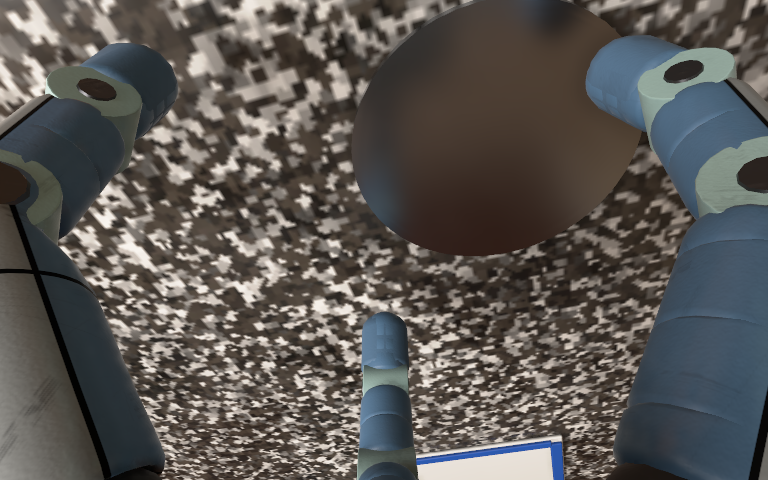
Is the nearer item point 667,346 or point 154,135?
point 667,346

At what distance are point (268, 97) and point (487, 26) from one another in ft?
0.234

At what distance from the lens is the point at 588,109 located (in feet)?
0.481

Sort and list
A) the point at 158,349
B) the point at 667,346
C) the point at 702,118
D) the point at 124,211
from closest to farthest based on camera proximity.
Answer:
the point at 667,346
the point at 702,118
the point at 124,211
the point at 158,349

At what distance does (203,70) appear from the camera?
0.139 metres

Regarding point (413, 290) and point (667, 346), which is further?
point (413, 290)

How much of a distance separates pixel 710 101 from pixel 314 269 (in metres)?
0.154

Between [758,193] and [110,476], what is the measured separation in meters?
0.089

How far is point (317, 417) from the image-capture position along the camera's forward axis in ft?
0.947

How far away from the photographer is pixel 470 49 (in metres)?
0.133

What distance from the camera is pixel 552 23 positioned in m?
0.129

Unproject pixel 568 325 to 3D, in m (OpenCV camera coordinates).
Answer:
(0.094, 0.044, 0.228)

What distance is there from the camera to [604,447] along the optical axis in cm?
32.5

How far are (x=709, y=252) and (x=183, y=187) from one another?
0.533ft

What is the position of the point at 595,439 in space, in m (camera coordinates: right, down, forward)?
(0.150, 0.141, 0.316)

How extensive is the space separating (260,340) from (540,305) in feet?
0.469

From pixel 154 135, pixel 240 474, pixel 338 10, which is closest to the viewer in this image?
pixel 338 10

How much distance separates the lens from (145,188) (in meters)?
0.168

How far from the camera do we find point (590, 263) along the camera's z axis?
0.651ft

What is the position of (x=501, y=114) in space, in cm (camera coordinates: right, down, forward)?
(3.9, -4.1, 14.7)

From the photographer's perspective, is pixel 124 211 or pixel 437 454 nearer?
pixel 124 211

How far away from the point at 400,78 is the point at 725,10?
96mm

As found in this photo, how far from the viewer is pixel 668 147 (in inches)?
3.24
